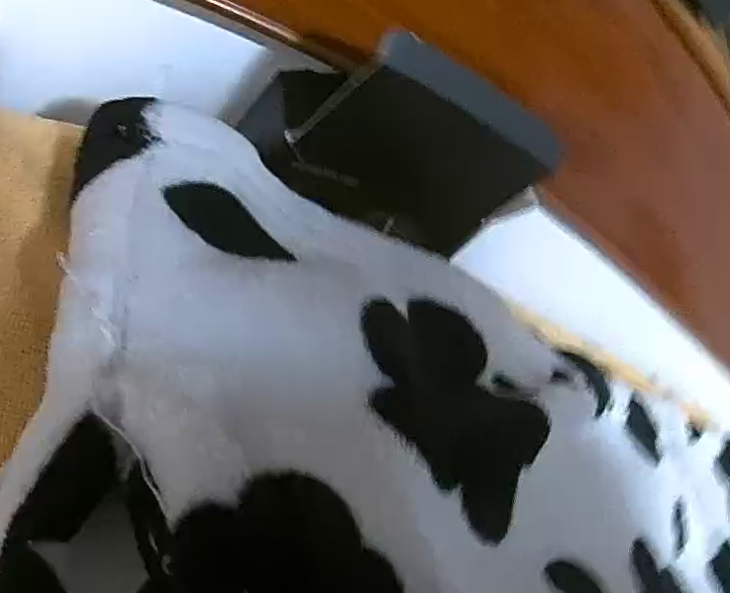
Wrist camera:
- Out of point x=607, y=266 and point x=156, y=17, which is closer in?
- point x=156, y=17
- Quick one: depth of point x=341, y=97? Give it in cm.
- 18.9 cm
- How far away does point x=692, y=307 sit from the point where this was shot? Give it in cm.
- 37.2 cm
